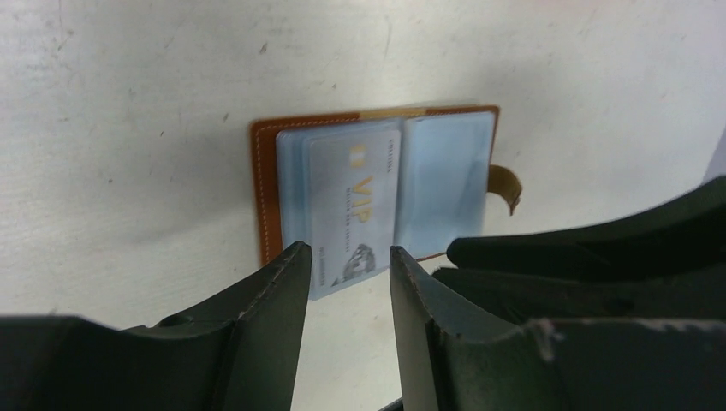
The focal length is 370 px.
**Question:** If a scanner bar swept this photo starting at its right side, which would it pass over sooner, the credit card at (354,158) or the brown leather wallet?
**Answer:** the brown leather wallet

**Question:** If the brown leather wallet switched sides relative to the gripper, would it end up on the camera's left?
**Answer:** yes

